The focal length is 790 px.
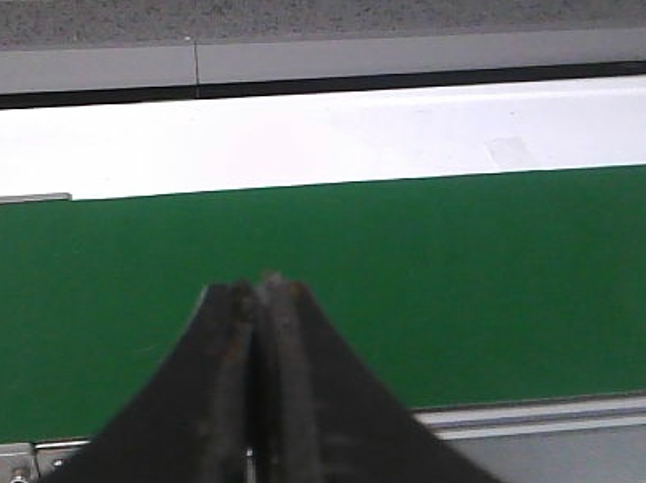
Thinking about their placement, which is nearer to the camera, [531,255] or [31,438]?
[31,438]

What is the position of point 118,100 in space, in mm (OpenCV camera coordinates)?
(-166, -114, 620)

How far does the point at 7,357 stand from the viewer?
353 millimetres

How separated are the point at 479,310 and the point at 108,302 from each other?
17.7 cm

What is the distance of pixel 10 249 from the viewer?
15.75 inches

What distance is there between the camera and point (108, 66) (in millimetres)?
596

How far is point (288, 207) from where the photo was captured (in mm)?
433

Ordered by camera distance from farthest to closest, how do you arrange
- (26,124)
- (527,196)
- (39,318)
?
(26,124)
(527,196)
(39,318)

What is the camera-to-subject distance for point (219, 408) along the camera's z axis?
0.269 feet

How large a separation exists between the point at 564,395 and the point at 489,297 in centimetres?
5.8

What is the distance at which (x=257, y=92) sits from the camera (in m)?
0.636

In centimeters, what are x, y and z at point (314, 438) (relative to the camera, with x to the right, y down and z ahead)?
(-0.1, 1.8, 7.7)

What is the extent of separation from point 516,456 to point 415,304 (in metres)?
0.091

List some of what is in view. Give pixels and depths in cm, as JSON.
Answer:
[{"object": "conveyor belt", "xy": [381, 288], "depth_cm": 39.3}]

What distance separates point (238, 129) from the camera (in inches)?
23.54

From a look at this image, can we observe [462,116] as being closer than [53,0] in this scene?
No

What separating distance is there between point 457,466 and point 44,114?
584 mm

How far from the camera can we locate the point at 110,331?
0.366m
